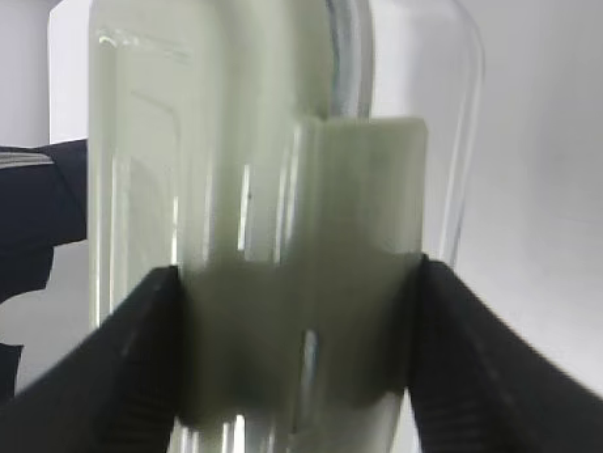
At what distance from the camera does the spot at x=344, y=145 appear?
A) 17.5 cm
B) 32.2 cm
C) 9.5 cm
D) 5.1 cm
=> C
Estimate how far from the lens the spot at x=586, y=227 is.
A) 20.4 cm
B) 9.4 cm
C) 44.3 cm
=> A
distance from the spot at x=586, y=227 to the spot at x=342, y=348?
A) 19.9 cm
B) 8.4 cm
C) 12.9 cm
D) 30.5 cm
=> C
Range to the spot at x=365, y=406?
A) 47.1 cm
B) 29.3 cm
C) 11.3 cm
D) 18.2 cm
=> C
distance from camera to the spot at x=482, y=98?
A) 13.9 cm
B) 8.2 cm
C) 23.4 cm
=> C
